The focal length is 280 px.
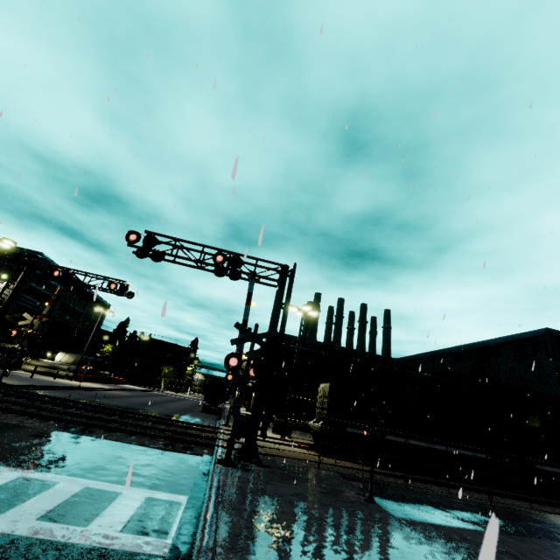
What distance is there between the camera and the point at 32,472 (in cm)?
667

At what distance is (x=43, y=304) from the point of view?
1610 inches

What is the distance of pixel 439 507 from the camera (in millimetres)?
10820

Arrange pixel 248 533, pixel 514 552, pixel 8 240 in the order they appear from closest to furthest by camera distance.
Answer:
pixel 248 533 < pixel 514 552 < pixel 8 240

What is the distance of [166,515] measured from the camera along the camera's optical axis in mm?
5875

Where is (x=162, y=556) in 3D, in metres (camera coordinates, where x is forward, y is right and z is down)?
(4.48, -1.88, 4.43)

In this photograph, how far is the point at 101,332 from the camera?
7794 cm

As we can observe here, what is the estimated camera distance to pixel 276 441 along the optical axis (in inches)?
727

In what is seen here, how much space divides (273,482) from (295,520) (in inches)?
112

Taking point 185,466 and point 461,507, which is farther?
point 461,507

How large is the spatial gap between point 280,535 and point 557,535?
1236 centimetres

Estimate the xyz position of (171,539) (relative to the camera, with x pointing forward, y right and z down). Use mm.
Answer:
(5035, -1943, 4665)

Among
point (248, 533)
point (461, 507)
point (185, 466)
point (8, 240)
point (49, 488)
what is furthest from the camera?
point (8, 240)

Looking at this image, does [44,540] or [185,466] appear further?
[185,466]

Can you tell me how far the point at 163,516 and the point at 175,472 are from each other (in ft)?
10.8

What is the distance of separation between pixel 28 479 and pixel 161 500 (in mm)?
2946

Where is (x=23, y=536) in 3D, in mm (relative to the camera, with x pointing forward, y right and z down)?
(4293, -3937, 3937)

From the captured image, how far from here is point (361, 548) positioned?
18.2ft

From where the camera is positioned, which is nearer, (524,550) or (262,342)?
(524,550)

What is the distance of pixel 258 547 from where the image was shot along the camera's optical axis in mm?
4797

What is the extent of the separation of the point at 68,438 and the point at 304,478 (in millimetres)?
8738

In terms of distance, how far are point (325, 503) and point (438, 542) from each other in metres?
2.75

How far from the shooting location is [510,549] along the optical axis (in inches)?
280
